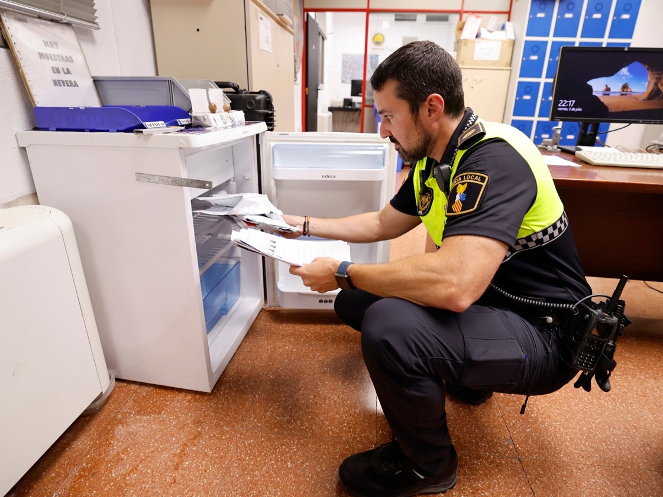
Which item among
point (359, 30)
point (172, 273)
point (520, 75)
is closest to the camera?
point (172, 273)

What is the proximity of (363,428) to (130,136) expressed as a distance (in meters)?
1.09

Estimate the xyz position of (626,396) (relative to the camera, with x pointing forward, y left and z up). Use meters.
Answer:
(1.36, -1.07, -0.54)

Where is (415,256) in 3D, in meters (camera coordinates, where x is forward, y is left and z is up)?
(0.89, -0.20, -0.02)

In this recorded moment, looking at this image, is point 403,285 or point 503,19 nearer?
point 403,285

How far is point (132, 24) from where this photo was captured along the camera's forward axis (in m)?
1.60

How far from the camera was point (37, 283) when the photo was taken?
0.94 metres

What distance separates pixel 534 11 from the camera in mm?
4198

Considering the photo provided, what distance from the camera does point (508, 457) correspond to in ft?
3.66

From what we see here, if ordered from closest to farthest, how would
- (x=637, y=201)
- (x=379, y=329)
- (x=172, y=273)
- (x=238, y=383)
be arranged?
(x=379, y=329) → (x=172, y=273) → (x=238, y=383) → (x=637, y=201)

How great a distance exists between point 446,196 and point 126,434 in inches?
45.7

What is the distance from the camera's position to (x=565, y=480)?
104 cm

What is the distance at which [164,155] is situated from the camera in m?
1.03

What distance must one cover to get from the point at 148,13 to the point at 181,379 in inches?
61.5

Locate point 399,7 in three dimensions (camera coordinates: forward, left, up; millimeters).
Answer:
(5063, -907, 3209)

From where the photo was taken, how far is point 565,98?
6.06 ft

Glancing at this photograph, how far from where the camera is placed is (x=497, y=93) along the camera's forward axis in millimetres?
4601

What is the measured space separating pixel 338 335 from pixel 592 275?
130 cm

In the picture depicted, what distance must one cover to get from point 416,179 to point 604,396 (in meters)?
1.06

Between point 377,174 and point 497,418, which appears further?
point 377,174

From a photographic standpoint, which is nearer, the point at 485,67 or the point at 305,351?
the point at 305,351

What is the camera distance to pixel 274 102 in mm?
2225

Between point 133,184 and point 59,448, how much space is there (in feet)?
2.59
